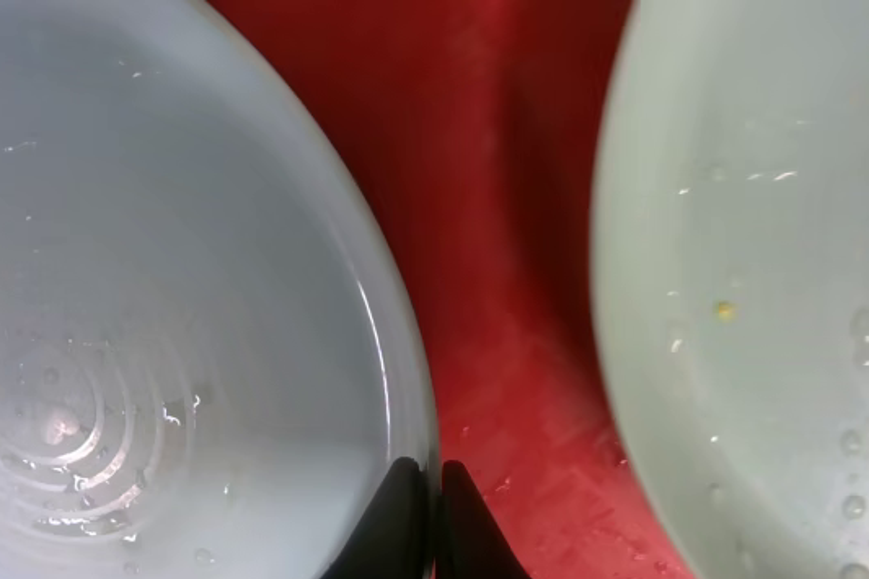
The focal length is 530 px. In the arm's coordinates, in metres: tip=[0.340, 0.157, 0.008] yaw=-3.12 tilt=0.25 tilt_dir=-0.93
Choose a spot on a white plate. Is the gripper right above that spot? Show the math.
White plate: at (760, 188)
Where the gripper would land: (436, 448)
Offset right in the picture ≈ 0.052 m
Offset up in the picture ≈ 0.053 m
Picture right, in the arm's axes = (cos(yaw), sin(yaw)) = (cos(-3.12), sin(-3.12)) = (-1.000, -0.022)
Picture up, in the arm's axes = (-sin(yaw), cos(yaw)) = (0.022, -1.000)
Move = offset right * picture right + offset up * picture up = 0.052 * (-1.000, -0.022) + 0.053 * (0.022, -1.000) = (-0.051, -0.054) m
Target = tip + move = (0.340, 0.157) + (-0.051, -0.054) = (0.289, 0.103) m
Distance to move = sqrt((-0.051)^2 + (-0.054)^2) = 0.074 m
Lined up (within 0.02 m)? 0.074 >= 0.02, so no
